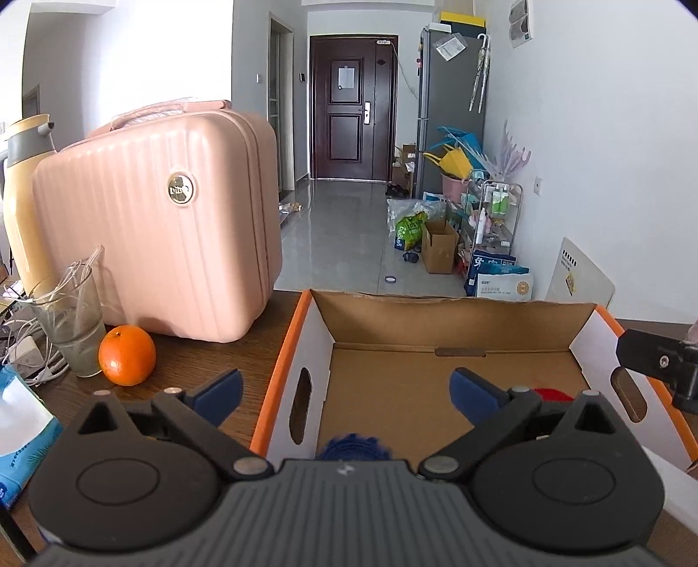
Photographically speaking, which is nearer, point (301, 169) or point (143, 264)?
point (143, 264)

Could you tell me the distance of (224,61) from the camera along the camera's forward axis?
6.122ft

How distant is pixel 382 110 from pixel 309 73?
1.12 meters

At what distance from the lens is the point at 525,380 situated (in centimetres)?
29.1

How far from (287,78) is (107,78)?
2027 millimetres

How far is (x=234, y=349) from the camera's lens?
33.0 cm

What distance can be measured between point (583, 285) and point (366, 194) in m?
3.09

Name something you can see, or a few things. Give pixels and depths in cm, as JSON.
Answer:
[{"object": "cardboard box", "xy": [454, 319], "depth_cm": 31.0}, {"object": "blue cap", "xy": [352, 448], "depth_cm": 22.6}]

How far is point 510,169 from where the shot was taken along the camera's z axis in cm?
176.6

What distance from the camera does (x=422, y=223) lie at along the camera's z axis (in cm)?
237.0

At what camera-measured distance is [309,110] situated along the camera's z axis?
3936 millimetres

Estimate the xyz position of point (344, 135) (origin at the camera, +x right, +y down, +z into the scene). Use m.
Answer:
(-0.037, -2.100, 4.070)

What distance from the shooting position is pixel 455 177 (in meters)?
2.24

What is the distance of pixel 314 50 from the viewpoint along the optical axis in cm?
347.3

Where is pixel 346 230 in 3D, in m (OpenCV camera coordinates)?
(-0.005, -0.517, 2.776)

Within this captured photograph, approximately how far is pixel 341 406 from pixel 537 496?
0.24 m

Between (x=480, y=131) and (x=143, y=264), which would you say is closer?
(x=143, y=264)

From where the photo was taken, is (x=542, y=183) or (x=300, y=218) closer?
(x=542, y=183)
